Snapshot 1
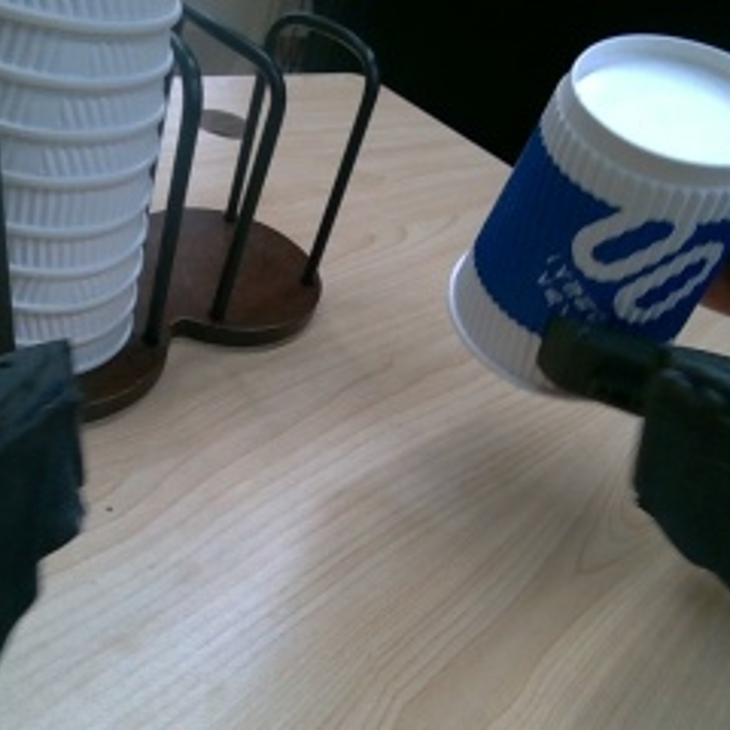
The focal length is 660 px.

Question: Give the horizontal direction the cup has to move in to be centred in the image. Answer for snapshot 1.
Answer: left

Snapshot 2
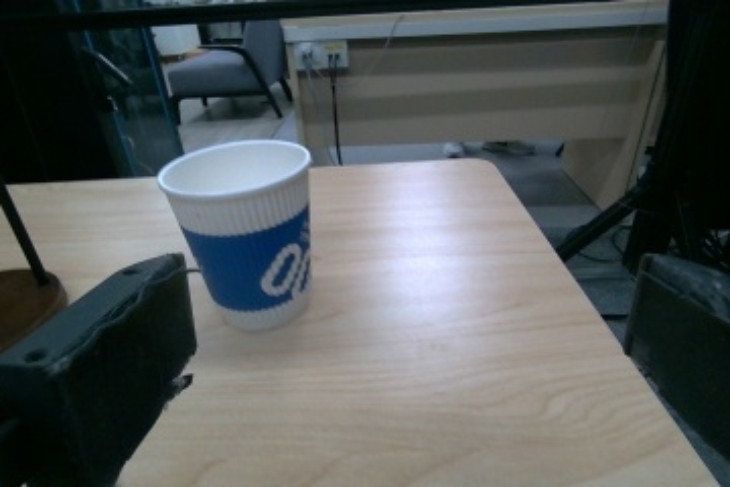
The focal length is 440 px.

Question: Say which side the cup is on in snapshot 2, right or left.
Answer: left

